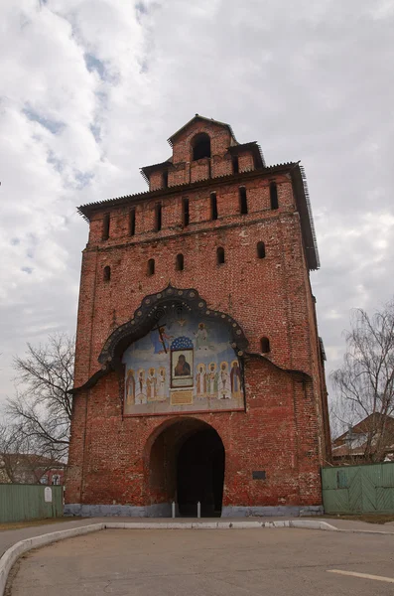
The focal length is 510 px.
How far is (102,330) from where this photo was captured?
20.3m

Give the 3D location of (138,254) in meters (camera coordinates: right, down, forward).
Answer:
(-2.46, -1.81, 21.22)

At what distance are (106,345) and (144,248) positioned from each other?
4752 millimetres

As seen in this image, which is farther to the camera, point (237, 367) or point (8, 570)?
point (237, 367)

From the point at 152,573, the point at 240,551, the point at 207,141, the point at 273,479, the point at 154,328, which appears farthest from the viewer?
the point at 207,141

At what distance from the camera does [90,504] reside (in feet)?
59.2

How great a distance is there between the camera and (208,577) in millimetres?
6367

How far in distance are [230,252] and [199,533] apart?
10.5 meters

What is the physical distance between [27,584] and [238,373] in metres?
11.8

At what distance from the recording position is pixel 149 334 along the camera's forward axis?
63.6ft

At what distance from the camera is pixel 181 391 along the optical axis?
59.6 feet

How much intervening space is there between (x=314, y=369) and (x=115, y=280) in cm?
876

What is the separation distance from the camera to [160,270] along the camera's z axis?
20531 mm

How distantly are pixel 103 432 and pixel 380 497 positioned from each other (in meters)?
9.70

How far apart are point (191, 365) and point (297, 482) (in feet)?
17.6

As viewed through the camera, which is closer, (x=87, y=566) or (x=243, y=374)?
(x=87, y=566)

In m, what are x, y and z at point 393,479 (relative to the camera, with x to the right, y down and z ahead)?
(6.00, 5.53, 15.45)

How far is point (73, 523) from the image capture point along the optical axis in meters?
14.8

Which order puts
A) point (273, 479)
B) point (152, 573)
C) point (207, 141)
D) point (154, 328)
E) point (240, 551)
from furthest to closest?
point (207, 141) > point (154, 328) > point (273, 479) > point (240, 551) > point (152, 573)

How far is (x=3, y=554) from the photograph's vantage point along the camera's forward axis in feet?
26.1

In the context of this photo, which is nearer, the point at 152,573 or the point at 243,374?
the point at 152,573

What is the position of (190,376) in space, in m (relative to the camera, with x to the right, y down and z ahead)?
(-0.25, 2.85, 18.27)

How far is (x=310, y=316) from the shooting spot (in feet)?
67.5
